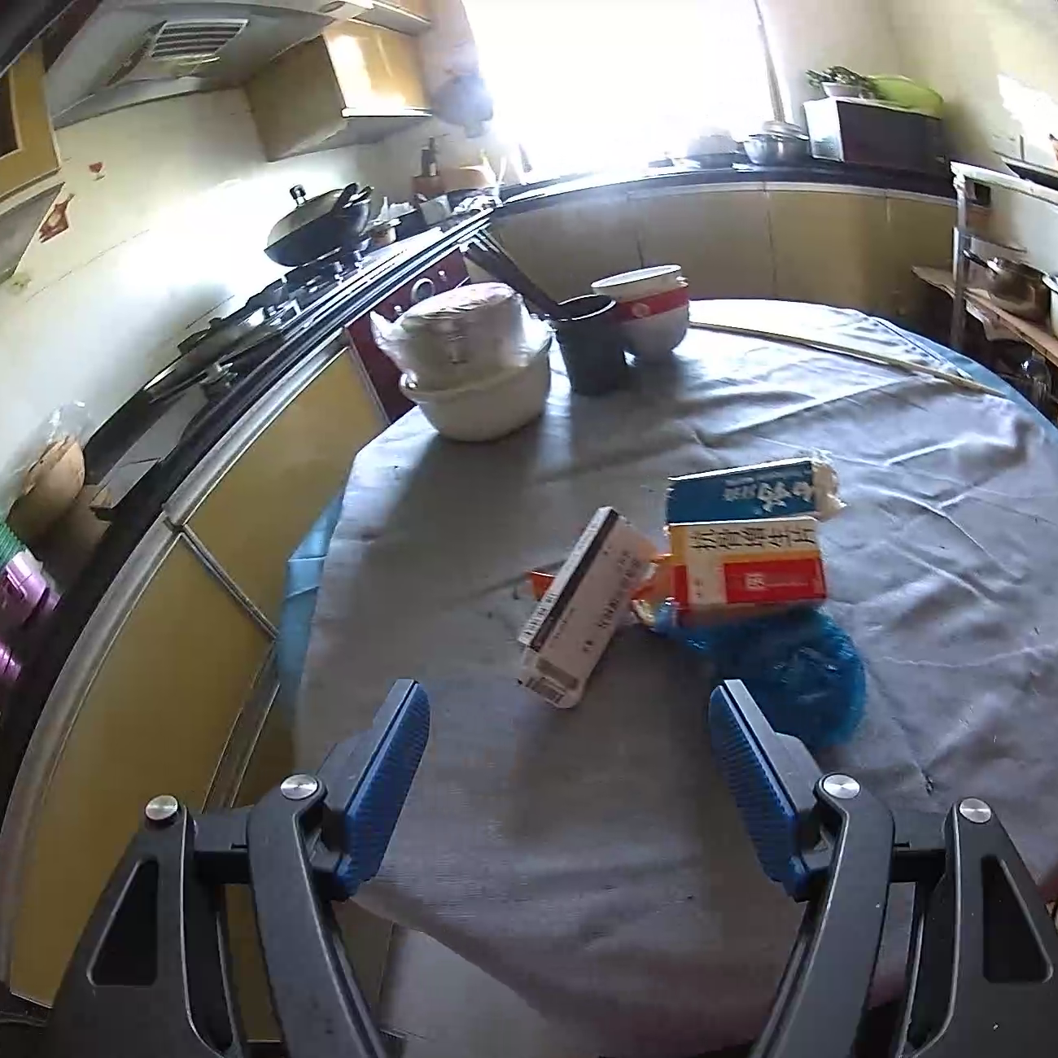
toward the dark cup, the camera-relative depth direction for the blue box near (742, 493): farther
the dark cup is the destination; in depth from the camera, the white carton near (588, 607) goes farther
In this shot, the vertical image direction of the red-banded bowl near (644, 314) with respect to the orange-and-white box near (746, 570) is up.
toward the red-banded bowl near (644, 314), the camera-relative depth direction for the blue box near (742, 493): farther
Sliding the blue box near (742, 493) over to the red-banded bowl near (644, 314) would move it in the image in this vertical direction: up.
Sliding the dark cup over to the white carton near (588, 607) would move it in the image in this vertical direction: down.
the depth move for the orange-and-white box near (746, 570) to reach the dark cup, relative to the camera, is farther
